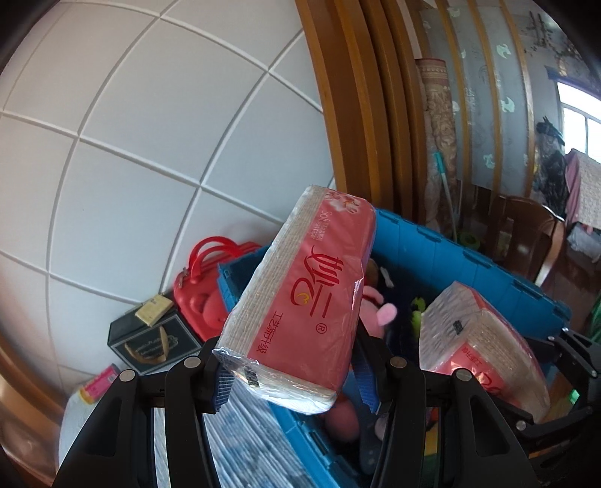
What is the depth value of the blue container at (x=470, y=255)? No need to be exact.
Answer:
That's 34 cm.
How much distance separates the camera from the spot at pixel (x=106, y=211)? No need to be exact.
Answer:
That's 48 cm.
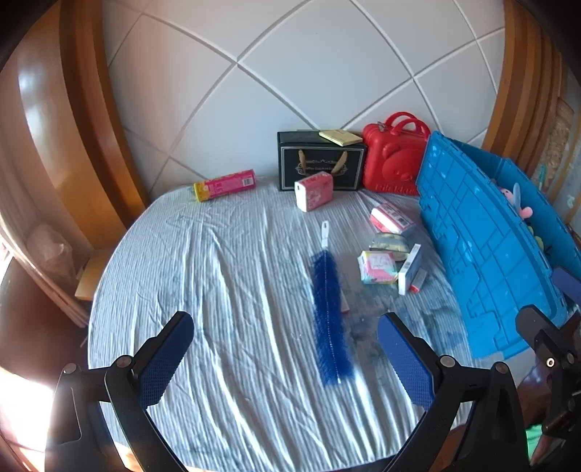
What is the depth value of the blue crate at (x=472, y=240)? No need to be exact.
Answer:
That's 37 cm.
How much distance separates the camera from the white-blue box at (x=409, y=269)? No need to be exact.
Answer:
That's 47 cm.
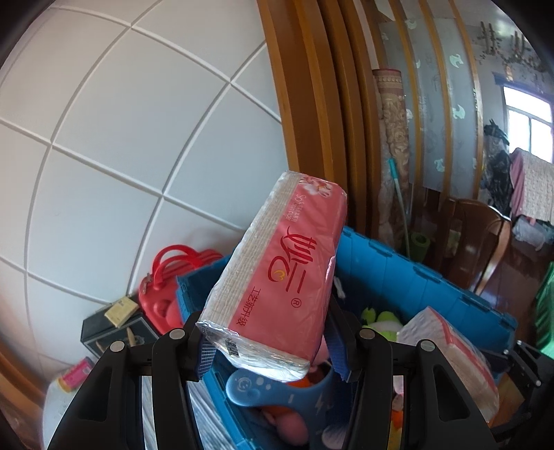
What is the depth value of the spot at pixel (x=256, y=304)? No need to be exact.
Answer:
That's 8 cm.
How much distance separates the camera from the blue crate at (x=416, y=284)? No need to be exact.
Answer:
That's 34 cm.
